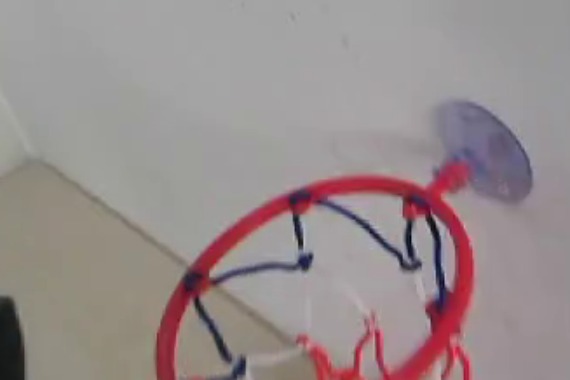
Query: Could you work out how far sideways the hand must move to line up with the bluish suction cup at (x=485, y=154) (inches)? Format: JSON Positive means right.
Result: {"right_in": 1.9}
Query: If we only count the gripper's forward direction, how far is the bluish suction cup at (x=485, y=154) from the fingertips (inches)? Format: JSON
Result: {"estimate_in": 6.0}
